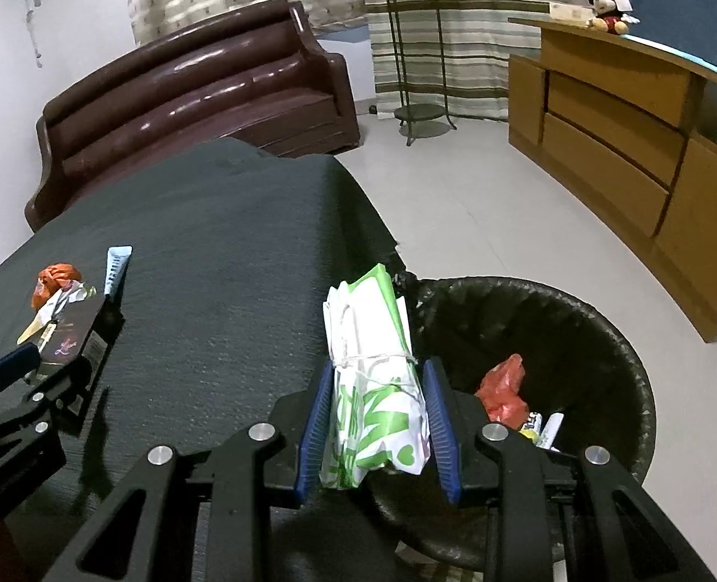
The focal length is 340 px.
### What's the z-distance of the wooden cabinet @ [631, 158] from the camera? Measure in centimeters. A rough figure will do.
It's about 72 cm away.

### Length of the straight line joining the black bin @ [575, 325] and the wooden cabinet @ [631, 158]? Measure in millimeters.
About 888 mm.

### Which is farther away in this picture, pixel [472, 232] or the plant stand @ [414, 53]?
The plant stand @ [414, 53], I'd say.

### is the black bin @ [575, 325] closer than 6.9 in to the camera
No

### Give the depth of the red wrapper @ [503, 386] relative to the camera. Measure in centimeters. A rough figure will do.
Approximately 27 cm.

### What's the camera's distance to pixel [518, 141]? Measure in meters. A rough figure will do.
Close to 1.39 m.

